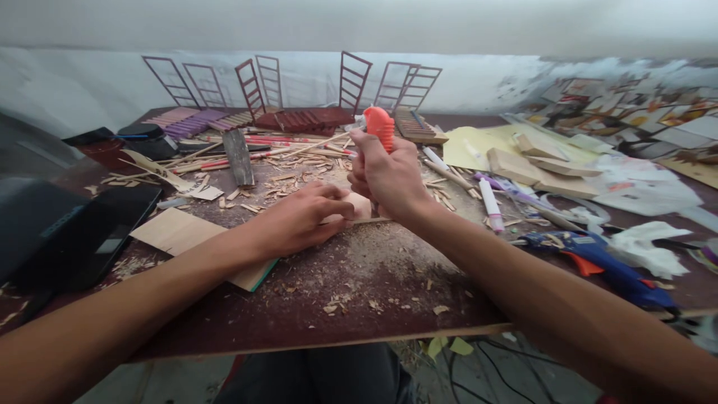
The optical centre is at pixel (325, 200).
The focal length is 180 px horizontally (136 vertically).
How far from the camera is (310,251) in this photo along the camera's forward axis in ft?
0.724

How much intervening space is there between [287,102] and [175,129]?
0.292 m

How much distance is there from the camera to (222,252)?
0.148 meters

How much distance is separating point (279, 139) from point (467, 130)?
1.418ft

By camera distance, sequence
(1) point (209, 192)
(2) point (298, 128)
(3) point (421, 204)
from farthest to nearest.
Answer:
(2) point (298, 128) → (1) point (209, 192) → (3) point (421, 204)

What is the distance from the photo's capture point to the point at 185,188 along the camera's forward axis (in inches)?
10.69

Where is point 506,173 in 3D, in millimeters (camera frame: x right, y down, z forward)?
(313, -61, 315)

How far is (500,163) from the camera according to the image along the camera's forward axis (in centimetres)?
32.3

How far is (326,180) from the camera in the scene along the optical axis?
30.9 centimetres

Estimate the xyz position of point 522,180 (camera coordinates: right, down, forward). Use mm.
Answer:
(343, -46, 317)

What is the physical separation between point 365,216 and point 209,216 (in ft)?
0.690

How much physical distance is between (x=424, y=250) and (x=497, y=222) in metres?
0.130

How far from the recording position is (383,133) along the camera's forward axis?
173 millimetres

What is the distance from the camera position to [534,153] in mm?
373

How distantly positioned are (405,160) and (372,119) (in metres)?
0.063

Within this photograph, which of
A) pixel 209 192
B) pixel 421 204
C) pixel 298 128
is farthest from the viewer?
pixel 298 128

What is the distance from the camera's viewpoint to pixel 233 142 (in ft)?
1.041

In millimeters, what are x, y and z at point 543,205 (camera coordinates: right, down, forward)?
(344, 10, 288)

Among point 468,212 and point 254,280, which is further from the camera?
point 468,212

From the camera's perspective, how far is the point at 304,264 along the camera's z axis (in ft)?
0.686

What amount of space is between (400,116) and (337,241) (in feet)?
1.372

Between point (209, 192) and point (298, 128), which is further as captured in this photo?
point (298, 128)
